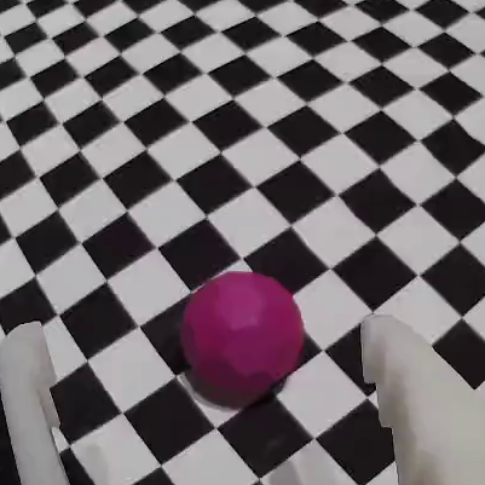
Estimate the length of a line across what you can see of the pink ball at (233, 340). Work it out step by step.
Physical size ~ 3.3 cm
Edge pixels: (183, 355), (301, 320)
Size in the image = sqrt((301 - 183)**2 + (355 - 320)**2) = 123 px
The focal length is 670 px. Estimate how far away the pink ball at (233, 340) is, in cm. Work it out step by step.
Distance from the camera = focal length * physical size / size in the image = 670 * 3.3 / 123 = 18.0 cm
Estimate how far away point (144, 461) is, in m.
0.174
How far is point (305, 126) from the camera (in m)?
0.247
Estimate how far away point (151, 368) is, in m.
0.191
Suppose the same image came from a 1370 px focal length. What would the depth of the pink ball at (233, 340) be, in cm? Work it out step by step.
Distance from the camera = focal length * physical size / size in the image = 1370 * 3.3 / 123 = 36.8 cm
